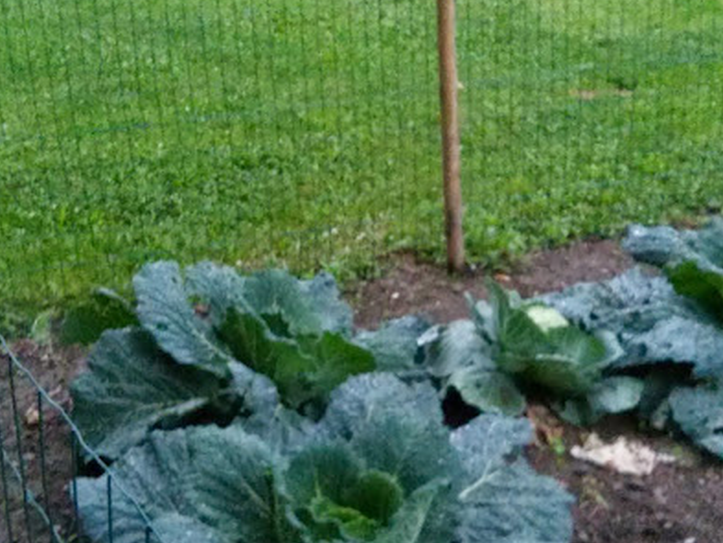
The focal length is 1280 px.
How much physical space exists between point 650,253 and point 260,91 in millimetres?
2959

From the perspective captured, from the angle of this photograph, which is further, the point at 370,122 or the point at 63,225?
the point at 370,122

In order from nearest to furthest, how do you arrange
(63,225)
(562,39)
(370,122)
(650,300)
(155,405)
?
(155,405), (650,300), (63,225), (370,122), (562,39)

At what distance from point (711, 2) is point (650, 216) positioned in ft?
11.3

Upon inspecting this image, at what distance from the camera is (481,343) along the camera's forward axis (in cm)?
409

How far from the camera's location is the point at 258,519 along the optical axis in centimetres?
296

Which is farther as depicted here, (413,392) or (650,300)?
(650,300)

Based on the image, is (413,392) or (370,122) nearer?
(413,392)

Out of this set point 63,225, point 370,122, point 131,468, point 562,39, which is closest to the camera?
point 131,468

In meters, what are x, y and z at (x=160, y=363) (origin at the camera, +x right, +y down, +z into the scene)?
(-0.59, 0.27, 3.78)

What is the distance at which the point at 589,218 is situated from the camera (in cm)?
564

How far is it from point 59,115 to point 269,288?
3108 millimetres

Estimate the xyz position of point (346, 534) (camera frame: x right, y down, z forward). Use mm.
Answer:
(-32, 565, 2745)

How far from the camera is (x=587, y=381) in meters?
4.04

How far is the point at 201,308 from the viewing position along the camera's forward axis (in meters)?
4.79

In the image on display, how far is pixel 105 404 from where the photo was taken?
368 centimetres

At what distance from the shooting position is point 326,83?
703 centimetres

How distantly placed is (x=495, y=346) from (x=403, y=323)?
41 centimetres

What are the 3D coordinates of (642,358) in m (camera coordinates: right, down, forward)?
(0.91, 0.28, 4.14)

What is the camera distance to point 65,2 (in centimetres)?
857

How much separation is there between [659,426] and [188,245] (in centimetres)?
217

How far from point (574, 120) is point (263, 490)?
4190 millimetres

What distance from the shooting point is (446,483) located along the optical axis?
113 inches
